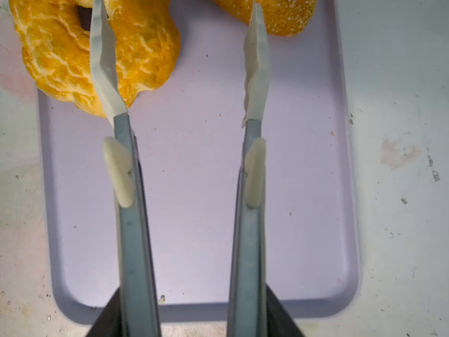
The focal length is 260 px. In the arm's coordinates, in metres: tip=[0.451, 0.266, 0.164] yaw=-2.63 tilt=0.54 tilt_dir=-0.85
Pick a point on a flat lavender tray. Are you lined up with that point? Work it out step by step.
Flat lavender tray: pixel (193, 206)
Where the gripper would land: (186, 298)
Gap right in the image ≈ -0.012 m, ignoring height (the point only appears right of the landing spot because of the viewpoint)
Gap up in the image ≈ 0.010 m
Image right, in the arm's axes = (cos(yaw), sin(yaw)) = (cos(-2.63), sin(-2.63)) = (-0.872, -0.490)
Image up, in the arm's axes = (-sin(yaw), cos(yaw)) = (0.490, -0.872)
Move = gap right × image right + gap up × image up = -0.012 × (-0.872, -0.490) + 0.010 × (0.490, -0.872) = (0.015, -0.003) m
New position = tip + move = (0.451, 0.266) + (0.015, -0.003) = (0.466, 0.263) m
Length of the move = √(0.015² + (-0.003)²) = 0.015 m
Lined up (within 0.02 m)? 0.015 < 0.02, so yes
